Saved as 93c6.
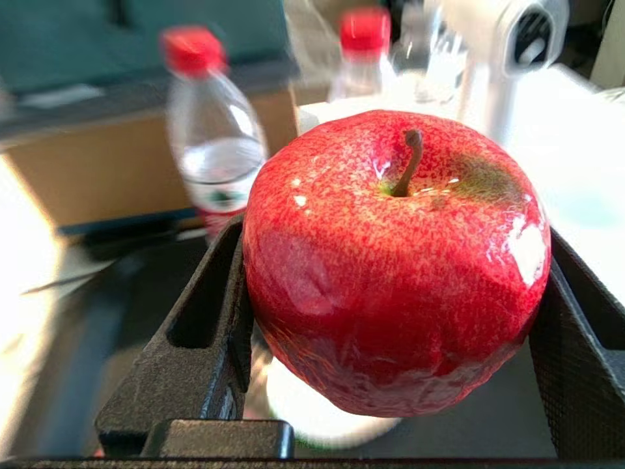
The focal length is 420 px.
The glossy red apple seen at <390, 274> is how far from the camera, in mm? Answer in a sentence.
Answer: The glossy red apple seen at <390, 274> has a depth from the camera of 68 millimeters.
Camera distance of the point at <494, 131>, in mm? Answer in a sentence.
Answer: The range from the camera to the point at <494, 131> is 409 millimeters.
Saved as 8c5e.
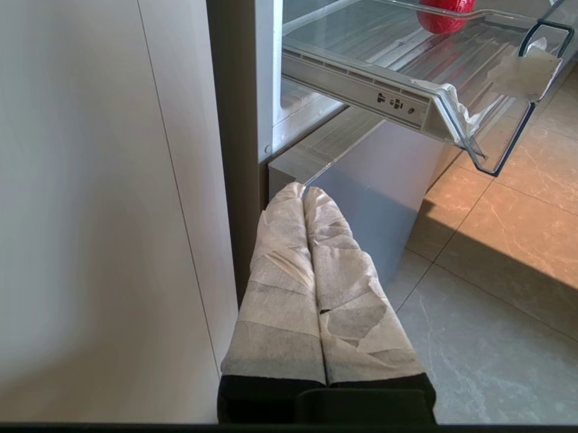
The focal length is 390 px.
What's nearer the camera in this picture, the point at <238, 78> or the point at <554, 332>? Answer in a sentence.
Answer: Between the point at <238, 78> and the point at <554, 332>, the one more in the foreground is the point at <238, 78>.
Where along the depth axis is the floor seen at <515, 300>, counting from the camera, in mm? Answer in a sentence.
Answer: From the lens, the floor seen at <515, 300> is about 1268 millimeters away.
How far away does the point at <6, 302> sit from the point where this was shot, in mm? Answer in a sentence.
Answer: The depth of the point at <6, 302> is 304 millimeters.
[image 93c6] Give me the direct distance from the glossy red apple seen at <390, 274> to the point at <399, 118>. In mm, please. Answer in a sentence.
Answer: The Euclidean distance from the glossy red apple seen at <390, 274> to the point at <399, 118> measures 43 millimeters.
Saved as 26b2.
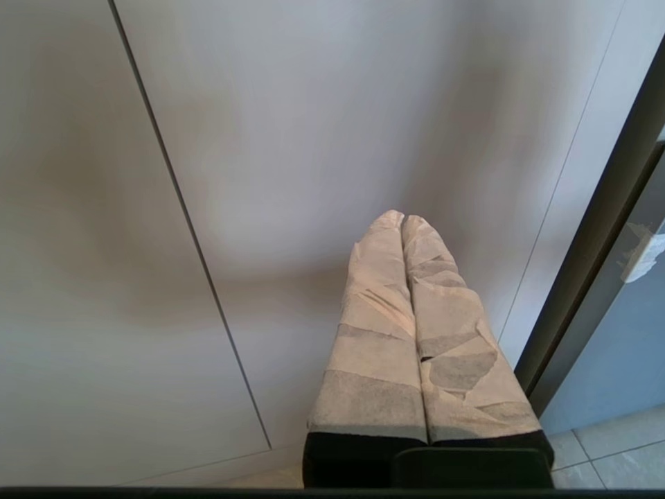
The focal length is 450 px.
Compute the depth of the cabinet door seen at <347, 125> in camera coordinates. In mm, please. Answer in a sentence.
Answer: The camera sees the cabinet door seen at <347, 125> at a depth of 452 millimeters.
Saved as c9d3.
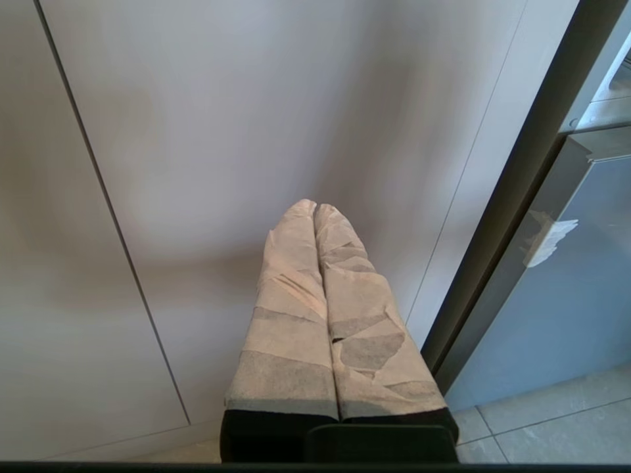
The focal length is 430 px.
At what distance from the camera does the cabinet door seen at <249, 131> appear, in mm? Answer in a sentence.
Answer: The depth of the cabinet door seen at <249, 131> is 453 millimeters.
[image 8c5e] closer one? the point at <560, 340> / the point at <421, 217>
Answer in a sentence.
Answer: Of the two, the point at <560, 340> and the point at <421, 217>, the one nearest the camera is the point at <560, 340>.
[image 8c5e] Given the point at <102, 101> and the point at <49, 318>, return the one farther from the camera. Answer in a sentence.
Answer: From the camera's viewpoint, the farther of the point at <102, 101> and the point at <49, 318> is the point at <49, 318>.
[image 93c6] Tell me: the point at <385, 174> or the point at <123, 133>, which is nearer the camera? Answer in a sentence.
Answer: Comparing the point at <385, 174> and the point at <123, 133>, the smaller distance from the camera belongs to the point at <385, 174>.
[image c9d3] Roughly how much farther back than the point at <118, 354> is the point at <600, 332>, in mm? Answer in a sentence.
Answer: The additional distance from the camera to the point at <600, 332>, beyond the point at <118, 354>, is 325 millimeters.
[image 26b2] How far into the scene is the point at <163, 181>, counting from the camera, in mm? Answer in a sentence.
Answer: The camera sees the point at <163, 181> at a depth of 454 millimeters.
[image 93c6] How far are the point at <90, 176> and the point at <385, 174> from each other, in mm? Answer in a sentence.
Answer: The segment joining the point at <90, 176> and the point at <385, 174> has a length of 408 millimeters.
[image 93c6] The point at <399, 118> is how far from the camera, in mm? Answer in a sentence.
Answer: The point at <399, 118> has a depth from the camera of 95 millimeters.
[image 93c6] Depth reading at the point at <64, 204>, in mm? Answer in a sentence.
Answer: The depth at the point at <64, 204> is 440 millimeters.
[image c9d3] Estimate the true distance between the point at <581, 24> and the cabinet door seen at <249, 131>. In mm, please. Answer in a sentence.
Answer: Going straight from the point at <581, 24> to the cabinet door seen at <249, 131> covers 391 millimeters.
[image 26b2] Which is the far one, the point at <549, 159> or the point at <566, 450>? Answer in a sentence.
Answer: Of the point at <549, 159> and the point at <566, 450>, the one with the larger depth is the point at <566, 450>.
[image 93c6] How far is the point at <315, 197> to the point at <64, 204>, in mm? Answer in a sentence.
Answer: From the point at <315, 197> to the point at <64, 204> it is 438 millimeters.
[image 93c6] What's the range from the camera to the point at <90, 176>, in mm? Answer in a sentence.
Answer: Looking through the camera, the point at <90, 176> is about 422 millimeters away.
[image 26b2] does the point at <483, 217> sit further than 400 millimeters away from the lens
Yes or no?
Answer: yes
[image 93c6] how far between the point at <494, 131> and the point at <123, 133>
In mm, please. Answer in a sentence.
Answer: The Euclidean distance from the point at <494, 131> to the point at <123, 133> measures 357 millimeters.
